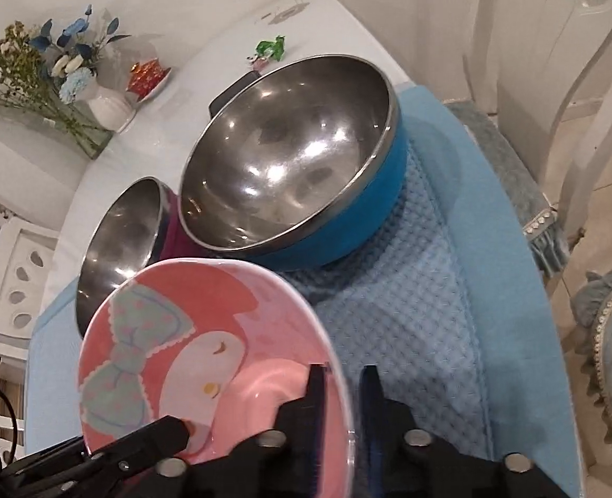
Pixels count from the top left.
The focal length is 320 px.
By what amount is the spot at pixel x=149, y=343 deeper than the spot at pixel x=106, y=460, in mm?
=> About 49 millimetres.
i need the depth for the spot at pixel x=326, y=119
I need it in mm.
=> About 167 millimetres.
Which is the far one, the spot at pixel x=585, y=343 or the spot at pixel x=492, y=245?
=> The spot at pixel x=585, y=343.
Find out if the spot at pixel x=560, y=151 is farther than 1300 millimetres from the camera
Return a boolean.
=> False
Estimate depth: the spot at pixel x=255, y=63. I need it in mm.
=> About 380 millimetres.
Calculate the distance from the spot at pixel x=560, y=151 to the spot at pixel x=106, y=460. I need it in mm.
=> About 1306 millimetres.
What is the direct line distance between the spot at pixel x=492, y=245 and the spot at pixel x=326, y=119, in mm?
=> About 106 millimetres.
